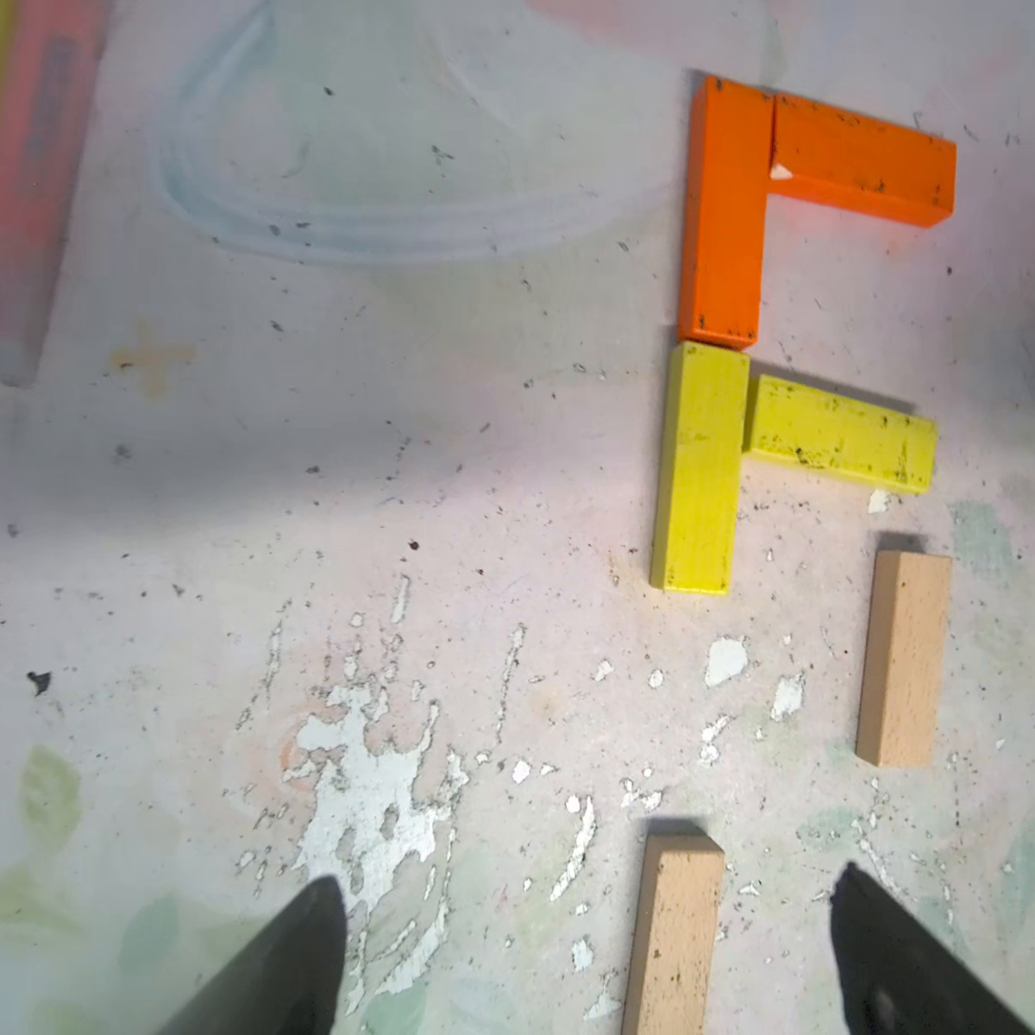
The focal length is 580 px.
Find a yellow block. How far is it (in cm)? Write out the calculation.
Position in the image: (810, 429)
Edges: (830, 474), (850, 398)
Size in the image = √((850 - 830)² + (474 - 398)²) = 79 px
True size ≈ 3.1 cm
Distance = focal length · true size / size in the image = 580 · 3.1 / 79 = 22.8 cm
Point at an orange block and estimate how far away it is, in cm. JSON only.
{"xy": [856, 163], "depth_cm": 23.7}
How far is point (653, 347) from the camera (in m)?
0.230
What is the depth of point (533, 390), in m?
0.218
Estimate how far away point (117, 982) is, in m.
0.190
